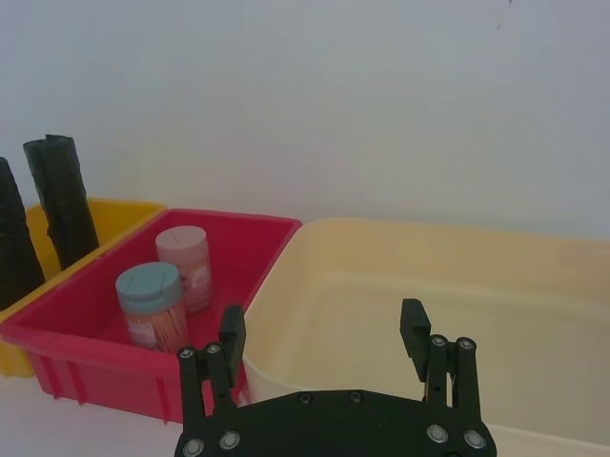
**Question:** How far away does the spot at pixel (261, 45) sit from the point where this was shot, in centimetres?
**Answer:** Estimated at 44.2 centimetres.

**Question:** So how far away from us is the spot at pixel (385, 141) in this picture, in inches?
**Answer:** That's 18.1 inches.

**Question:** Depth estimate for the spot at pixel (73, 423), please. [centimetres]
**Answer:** Close to 28.2 centimetres.

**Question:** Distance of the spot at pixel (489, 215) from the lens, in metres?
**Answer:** Somewhere near 0.467 metres.

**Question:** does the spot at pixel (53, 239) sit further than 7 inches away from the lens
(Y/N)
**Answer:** Y

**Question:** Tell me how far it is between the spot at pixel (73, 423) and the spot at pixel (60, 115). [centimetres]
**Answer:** Approximately 42.8 centimetres.

